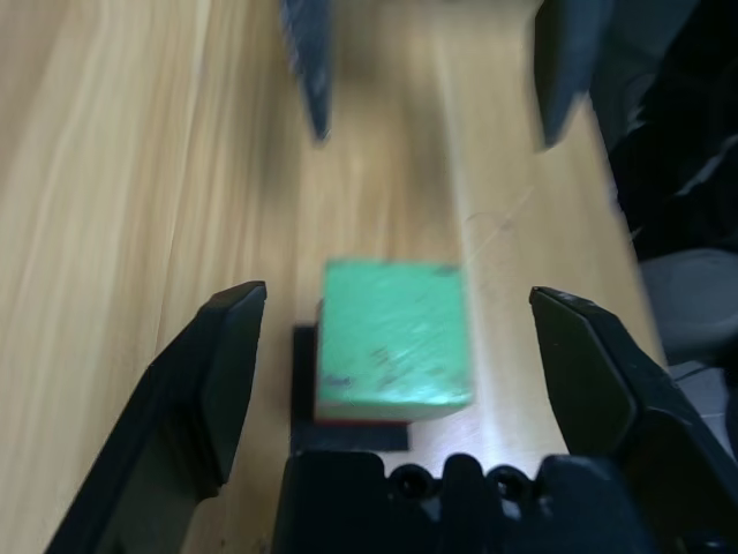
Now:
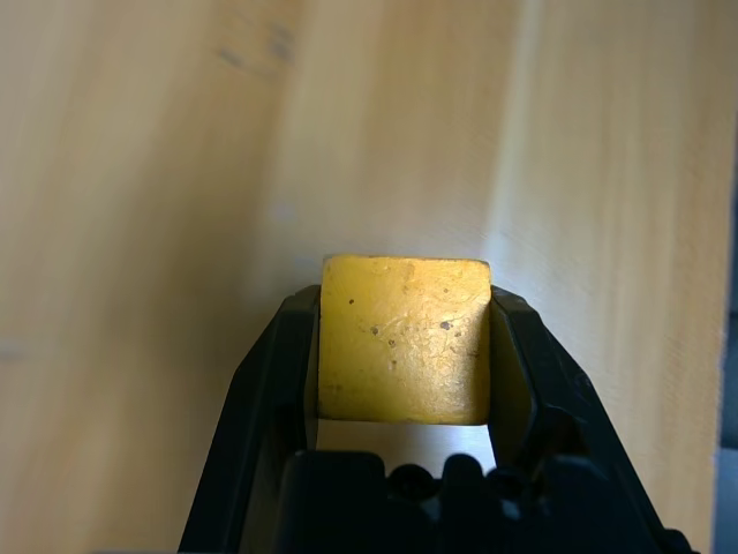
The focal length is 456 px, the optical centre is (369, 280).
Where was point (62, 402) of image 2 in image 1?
out of view
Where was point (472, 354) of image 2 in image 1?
moved
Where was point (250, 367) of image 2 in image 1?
on the gripper
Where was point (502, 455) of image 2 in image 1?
on the gripper
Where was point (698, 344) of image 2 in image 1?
out of view
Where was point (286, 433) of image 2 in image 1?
on the gripper
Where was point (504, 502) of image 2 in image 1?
on the gripper
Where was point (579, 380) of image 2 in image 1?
on the gripper
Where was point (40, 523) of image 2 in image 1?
out of view
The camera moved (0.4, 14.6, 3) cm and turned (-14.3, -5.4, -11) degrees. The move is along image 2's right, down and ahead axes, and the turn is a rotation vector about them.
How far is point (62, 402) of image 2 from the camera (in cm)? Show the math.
Same point in image 1: out of view, so can't triangulate
Estimated depth ≈ 13.4 cm
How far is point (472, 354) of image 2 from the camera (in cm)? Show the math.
Same point in image 1: it moved, so can't triangulate
Estimated depth ≈ 10.4 cm
